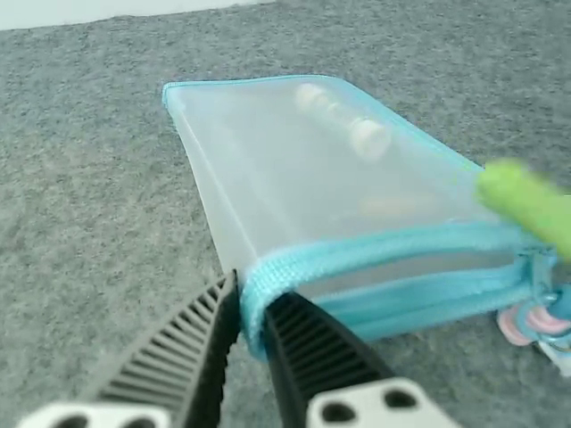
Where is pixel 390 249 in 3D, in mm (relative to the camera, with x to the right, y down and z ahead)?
(32, 10, 119)

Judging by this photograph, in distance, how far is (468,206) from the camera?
0.20 metres

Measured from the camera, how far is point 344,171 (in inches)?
8.74

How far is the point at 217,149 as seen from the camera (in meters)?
0.24

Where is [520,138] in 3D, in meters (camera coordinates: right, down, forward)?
(0.147, -0.047, 0.250)

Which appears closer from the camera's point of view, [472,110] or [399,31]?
[472,110]

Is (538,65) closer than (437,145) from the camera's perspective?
No

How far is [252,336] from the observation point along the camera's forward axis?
113 mm

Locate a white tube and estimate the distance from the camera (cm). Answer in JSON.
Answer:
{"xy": [343, 119], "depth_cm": 24.9}

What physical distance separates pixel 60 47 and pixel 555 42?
1.268 feet

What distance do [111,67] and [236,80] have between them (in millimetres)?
101

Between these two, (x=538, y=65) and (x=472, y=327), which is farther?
(x=538, y=65)

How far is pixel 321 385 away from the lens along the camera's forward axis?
0.266 feet

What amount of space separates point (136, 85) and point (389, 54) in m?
0.19

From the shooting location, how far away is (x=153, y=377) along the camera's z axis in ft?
0.27

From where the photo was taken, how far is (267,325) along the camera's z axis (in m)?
0.11

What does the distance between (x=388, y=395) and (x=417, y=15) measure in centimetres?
34.1

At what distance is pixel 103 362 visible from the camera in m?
0.18
